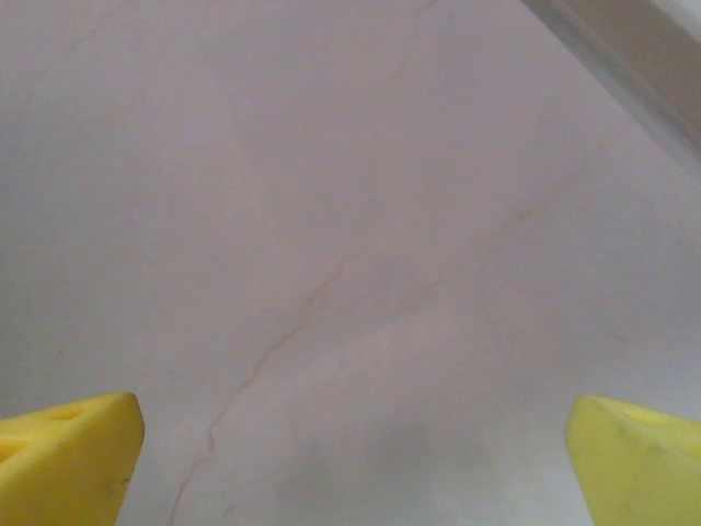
What distance is point (632, 37) from the camera at?
Answer:
279 millimeters
Can you tell me whether point (173, 173) or point (164, 38) is closer to the camera?
Answer:
Point (173, 173)
Range to point (360, 144)?
Answer:
248 millimeters
For this image, determine the depth of point (386, 212).
Answer:
228 millimeters
